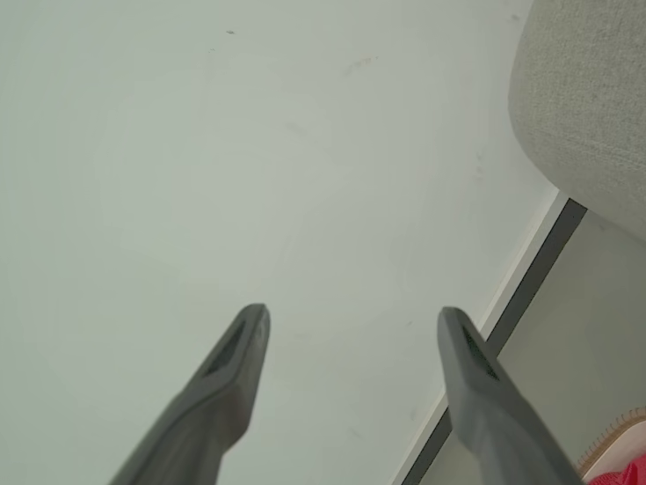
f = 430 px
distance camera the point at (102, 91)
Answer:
0.598m.
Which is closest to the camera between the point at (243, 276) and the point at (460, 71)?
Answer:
The point at (460, 71).
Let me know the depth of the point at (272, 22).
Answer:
0.577m.
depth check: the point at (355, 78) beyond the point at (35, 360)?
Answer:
No.
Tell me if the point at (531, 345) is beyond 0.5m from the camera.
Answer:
Yes.
